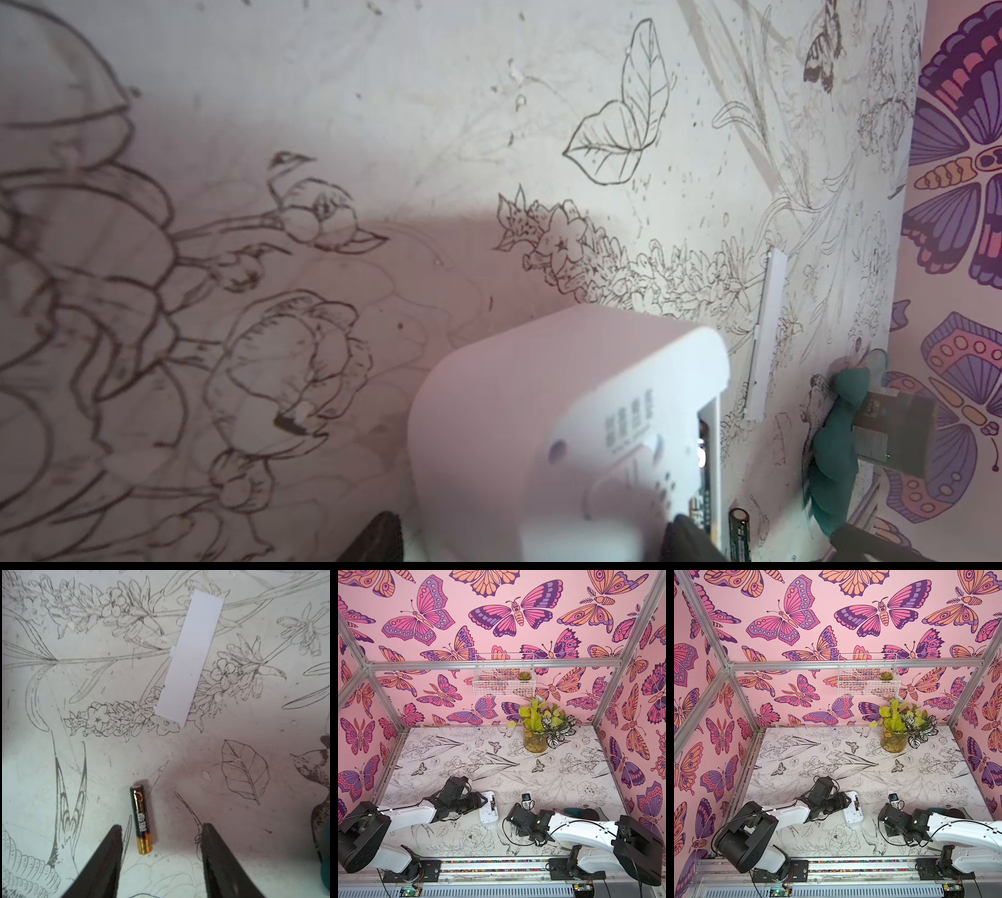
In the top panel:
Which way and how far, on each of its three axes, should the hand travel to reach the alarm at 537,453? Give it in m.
right: 0.001 meters, up: 0.038 meters and back: 0.013 meters

